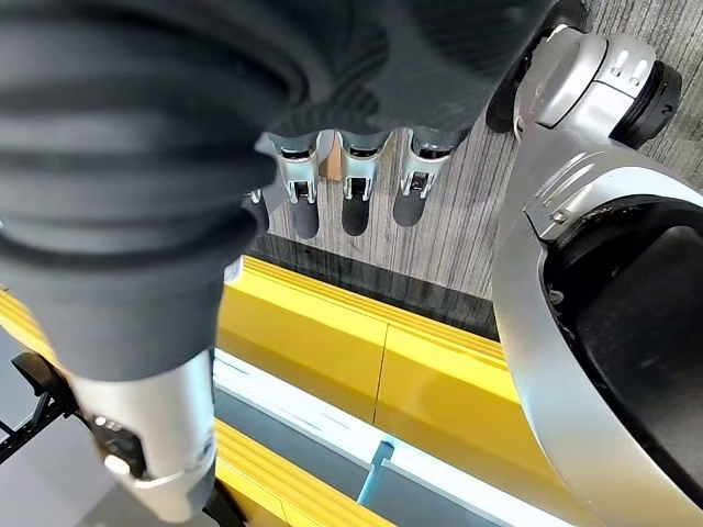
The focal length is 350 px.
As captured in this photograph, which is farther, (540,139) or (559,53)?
(559,53)

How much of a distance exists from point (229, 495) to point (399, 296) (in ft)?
1.834

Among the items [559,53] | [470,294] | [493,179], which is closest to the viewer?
[559,53]

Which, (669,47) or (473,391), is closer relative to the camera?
(669,47)

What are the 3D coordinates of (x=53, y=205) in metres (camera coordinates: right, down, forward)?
(-0.036, -0.010, 0.044)

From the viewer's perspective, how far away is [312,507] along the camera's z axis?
0.453 meters

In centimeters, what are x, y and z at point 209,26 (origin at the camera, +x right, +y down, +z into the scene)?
(-1.5, -3.1, 4.2)

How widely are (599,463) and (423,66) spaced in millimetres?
117

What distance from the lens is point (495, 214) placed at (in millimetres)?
675

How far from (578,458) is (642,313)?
0.048 m

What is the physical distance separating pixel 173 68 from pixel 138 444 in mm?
63

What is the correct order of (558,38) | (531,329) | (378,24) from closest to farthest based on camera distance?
1. (378,24)
2. (531,329)
3. (558,38)

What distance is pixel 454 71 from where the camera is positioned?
2.73 inches

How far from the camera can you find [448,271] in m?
0.788

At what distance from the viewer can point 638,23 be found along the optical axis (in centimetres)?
45.9

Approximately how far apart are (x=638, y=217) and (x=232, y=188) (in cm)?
16.6

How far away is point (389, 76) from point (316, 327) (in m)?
0.771

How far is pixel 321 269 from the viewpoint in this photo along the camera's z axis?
96.7 centimetres

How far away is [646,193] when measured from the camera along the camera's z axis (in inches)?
6.16

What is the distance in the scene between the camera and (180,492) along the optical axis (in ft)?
0.243

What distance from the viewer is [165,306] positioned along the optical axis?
0.055 meters

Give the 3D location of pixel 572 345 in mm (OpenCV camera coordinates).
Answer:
(80, 21, 117)

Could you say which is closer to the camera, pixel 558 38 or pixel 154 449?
pixel 154 449
